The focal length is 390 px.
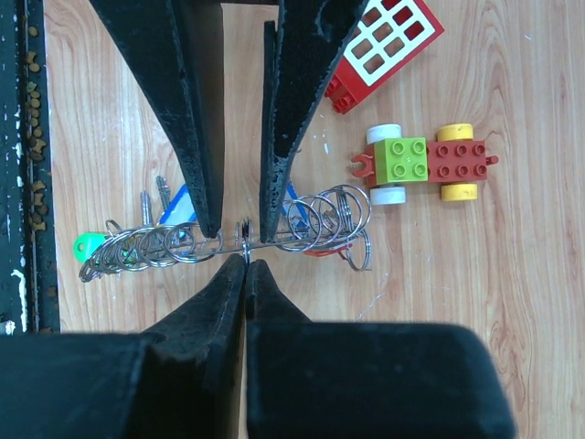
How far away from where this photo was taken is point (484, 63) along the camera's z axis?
14.17 inches

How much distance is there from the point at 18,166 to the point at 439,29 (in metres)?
0.33

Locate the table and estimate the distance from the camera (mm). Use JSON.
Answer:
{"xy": [565, 275], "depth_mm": 377}

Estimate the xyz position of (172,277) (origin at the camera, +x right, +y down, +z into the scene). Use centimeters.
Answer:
(-9.2, 4.4, 29.3)

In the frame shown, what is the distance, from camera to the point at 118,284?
0.28m

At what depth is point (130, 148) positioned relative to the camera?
28.7 centimetres

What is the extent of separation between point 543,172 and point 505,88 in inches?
3.30

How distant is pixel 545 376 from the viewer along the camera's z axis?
37.0cm

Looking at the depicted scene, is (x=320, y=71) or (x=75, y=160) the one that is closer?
(x=320, y=71)

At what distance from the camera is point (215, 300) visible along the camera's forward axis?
99 mm

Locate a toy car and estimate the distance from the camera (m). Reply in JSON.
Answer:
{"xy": [420, 164], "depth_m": 0.286}

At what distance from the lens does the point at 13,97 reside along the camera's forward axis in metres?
0.27

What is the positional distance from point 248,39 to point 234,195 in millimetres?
125

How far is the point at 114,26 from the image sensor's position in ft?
0.25

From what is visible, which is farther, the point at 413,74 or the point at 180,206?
the point at 413,74

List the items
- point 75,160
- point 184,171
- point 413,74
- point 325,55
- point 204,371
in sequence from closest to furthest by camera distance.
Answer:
point 204,371, point 325,55, point 184,171, point 75,160, point 413,74

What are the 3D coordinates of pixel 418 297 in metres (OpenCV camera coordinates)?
(0.106, 0.066, 0.342)

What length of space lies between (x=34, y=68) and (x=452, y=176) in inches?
13.06

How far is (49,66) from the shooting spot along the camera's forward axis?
0.28 meters

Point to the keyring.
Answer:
(154, 248)
